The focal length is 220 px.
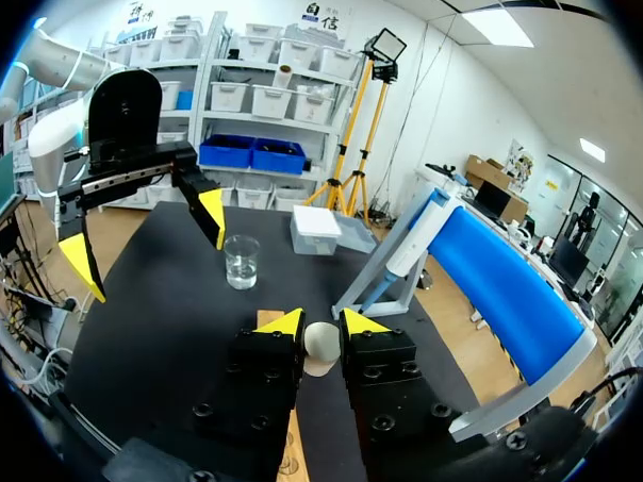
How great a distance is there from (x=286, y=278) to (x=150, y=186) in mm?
1776

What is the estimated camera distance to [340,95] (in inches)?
68.50

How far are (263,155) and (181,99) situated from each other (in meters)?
0.864

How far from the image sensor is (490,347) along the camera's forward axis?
1.254m

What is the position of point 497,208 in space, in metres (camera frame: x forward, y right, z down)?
(1.506, 1.540, -0.267)

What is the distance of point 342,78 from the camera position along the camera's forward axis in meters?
1.401

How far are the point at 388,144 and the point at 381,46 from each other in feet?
4.171

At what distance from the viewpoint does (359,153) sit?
89.03 inches

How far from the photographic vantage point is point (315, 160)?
87.93 inches

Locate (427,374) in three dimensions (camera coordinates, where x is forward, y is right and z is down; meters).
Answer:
(0.314, 0.185, 0.237)

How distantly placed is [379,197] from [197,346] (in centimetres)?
265.1

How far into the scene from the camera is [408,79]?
73.40 inches

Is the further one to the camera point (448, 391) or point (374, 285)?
point (374, 285)

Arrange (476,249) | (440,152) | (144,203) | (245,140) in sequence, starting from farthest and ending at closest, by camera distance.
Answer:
(440,152) → (245,140) → (144,203) → (476,249)

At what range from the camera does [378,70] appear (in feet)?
4.943

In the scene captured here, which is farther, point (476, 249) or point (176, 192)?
point (176, 192)

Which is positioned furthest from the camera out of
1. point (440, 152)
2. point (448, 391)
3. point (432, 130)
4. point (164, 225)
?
point (440, 152)

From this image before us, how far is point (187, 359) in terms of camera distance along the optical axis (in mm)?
255

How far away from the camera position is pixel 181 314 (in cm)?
31.5

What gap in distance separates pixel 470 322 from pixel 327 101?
2.105 metres

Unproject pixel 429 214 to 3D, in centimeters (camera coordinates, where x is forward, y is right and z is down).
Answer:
(23.2, 12.2, -2.9)

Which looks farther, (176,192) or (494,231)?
(176,192)

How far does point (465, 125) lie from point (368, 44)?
204.8 cm
